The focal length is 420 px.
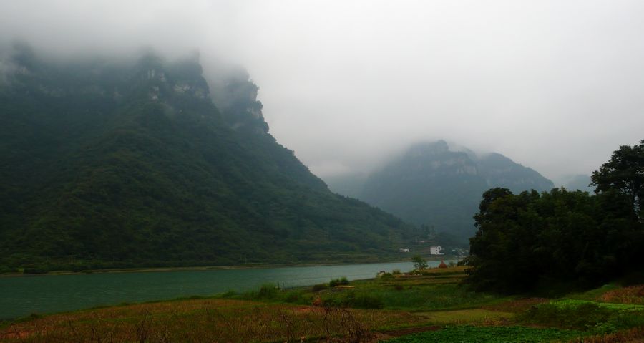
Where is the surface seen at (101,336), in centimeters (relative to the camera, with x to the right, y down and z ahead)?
(-970, 725, 1872)

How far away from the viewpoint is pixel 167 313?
2648cm

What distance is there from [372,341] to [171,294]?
39.7m

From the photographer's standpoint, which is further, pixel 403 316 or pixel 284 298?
pixel 284 298

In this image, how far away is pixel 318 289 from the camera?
160 feet

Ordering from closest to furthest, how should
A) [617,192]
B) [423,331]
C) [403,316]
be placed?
[423,331] < [403,316] < [617,192]

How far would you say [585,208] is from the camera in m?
30.7

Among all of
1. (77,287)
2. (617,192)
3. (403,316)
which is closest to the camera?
(403,316)

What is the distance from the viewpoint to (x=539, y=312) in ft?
66.9

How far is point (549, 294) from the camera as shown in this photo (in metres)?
29.7

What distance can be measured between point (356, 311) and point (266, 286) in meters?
13.7

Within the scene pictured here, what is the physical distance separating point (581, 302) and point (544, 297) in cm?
1144

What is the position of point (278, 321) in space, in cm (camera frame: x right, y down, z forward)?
(-223, 774, 2188)

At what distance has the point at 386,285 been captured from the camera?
46438mm

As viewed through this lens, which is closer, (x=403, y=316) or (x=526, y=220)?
(x=403, y=316)

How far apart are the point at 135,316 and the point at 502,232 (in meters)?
30.1

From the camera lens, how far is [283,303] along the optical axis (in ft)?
110

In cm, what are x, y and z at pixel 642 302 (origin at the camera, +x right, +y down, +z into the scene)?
(1450, 592, 1919)

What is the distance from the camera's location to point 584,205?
31062 mm

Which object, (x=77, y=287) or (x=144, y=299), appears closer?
(x=144, y=299)

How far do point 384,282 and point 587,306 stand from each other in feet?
113

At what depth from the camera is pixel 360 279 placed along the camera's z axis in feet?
226

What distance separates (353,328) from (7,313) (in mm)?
34616
